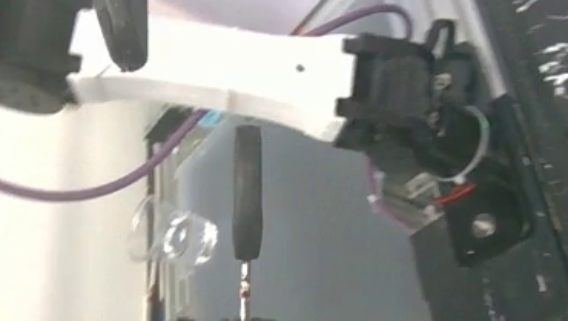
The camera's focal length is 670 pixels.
Operator: nearer the camera? point 541,3 or point 115,278
(A) point 541,3 (B) point 115,278
Robot: A
Operator: nearer the camera? point 175,286 or point 542,42
(A) point 175,286 (B) point 542,42
Robot: B
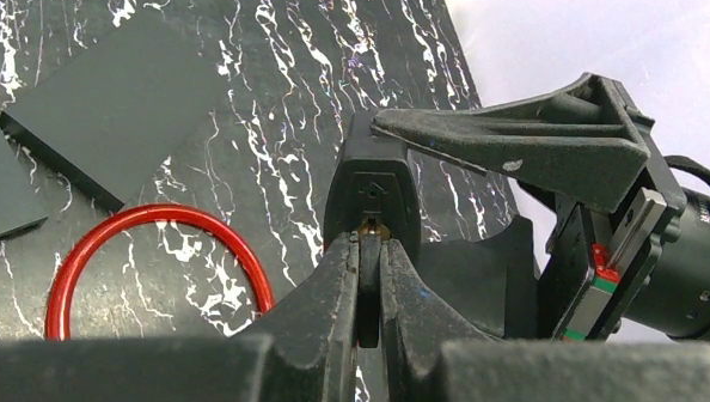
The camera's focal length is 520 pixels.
Operator: nearer the camera? point 522,328 or point 48,140
(A) point 522,328 (B) point 48,140
Robot: A
Operator: nearer the camera? point 697,6 or point 490,305
(A) point 697,6 (B) point 490,305
Robot: B
